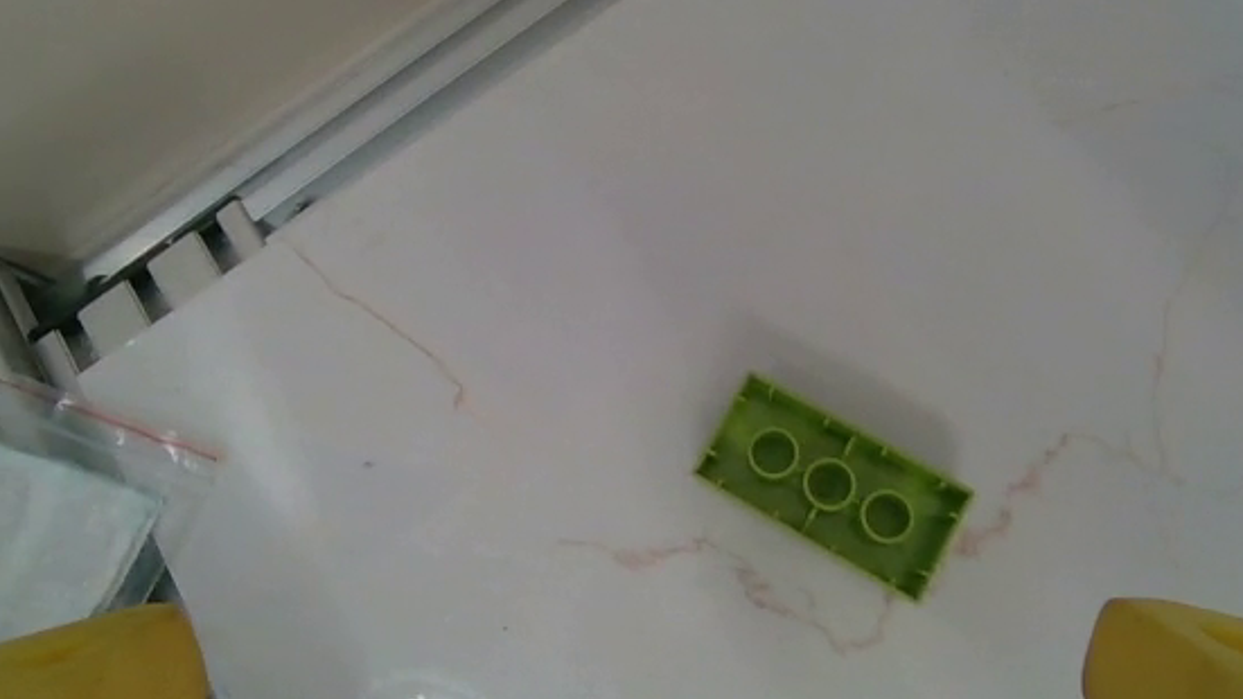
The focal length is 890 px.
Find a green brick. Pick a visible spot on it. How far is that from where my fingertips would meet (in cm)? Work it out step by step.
Where the fingertips would meet: pixel (640, 649), depth ≈ 9.4 cm
Green brick: pixel (887, 512), depth ≈ 22.4 cm
Forward = object depth − fingertip depth = 22.4 − 9.4 = 13.0 cm
Right of the fingertips ≈ 6.5 cm
Down from the fingertips ≈ 1.4 cm
Straight-line distance = √(forward² + right² + down²) = √(13.0² + 6.5² + 1.4²) = 14.6 cm
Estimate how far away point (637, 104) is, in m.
0.29
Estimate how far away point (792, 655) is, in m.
0.24
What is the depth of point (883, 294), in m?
0.26
